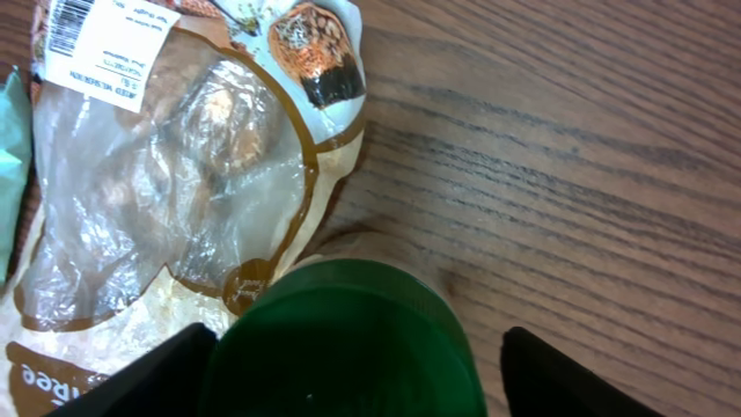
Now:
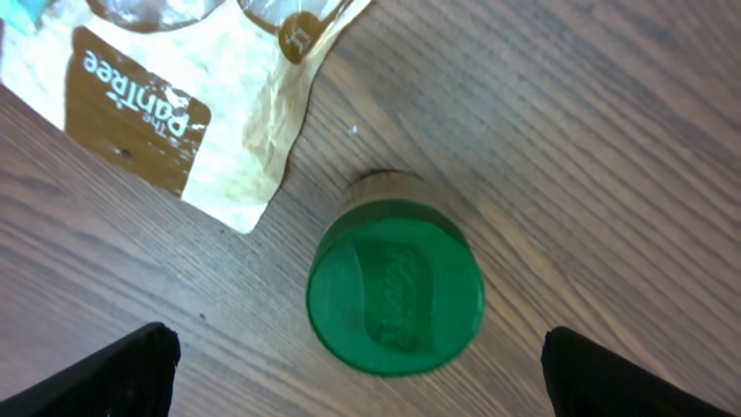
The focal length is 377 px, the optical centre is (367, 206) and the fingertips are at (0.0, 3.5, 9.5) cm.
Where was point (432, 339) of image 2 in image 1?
out of view
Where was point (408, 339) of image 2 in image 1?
out of view
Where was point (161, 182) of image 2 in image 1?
out of view
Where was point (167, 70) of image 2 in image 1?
[106, 362]
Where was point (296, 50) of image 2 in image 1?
[249, 300]
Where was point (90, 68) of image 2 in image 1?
[30, 381]
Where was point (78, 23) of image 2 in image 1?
[10, 340]
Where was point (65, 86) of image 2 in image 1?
[12, 398]
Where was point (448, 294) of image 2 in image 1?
out of view
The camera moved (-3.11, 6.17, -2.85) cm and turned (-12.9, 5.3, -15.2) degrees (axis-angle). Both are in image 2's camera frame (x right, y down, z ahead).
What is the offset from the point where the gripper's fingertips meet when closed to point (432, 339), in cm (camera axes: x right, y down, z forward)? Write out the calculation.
Same point in image 1: out of view, so can't triangulate
Estimated depth: about 13.8 cm
Right of the camera = (x - centre x) * depth / focal length = (432 - 367) * 13.8 / 377 = 2.4 cm
Down from the camera = (y - centre y) * depth / focal length = (339 - 206) * 13.8 / 377 = 4.9 cm
Offset = (right, down, depth) - fingertips = (2.4, 4.9, 13.8) - (0.0, 3.5, 9.5) = (2.4, 1.4, 4.3) cm
Between the fingers? no
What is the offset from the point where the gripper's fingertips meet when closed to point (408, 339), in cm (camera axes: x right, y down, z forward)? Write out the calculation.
Same point in image 1: out of view, so can't triangulate
Estimated depth: about 13.9 cm
Right of the camera = (x - centre x) * depth / focal length = (408 - 367) * 13.9 / 377 = 1.5 cm
Down from the camera = (y - centre y) * depth / focal length = (339 - 206) * 13.9 / 377 = 4.9 cm
Offset = (right, down, depth) - fingertips = (1.5, 4.9, 13.9) - (0.0, 3.5, 9.5) = (1.5, 1.4, 4.4) cm
Between the fingers? no
